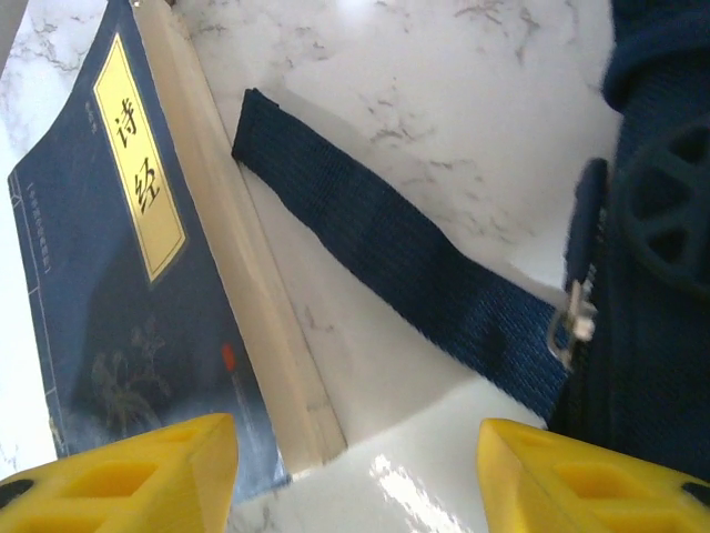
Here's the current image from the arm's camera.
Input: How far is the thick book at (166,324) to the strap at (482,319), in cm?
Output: Roughly 10.4 cm in a straight line.
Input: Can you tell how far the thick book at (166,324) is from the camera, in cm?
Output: About 14.8 cm.
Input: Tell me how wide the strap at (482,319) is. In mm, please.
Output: Probably around 24 mm.
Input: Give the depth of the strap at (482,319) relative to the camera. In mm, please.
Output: 107 mm or so.
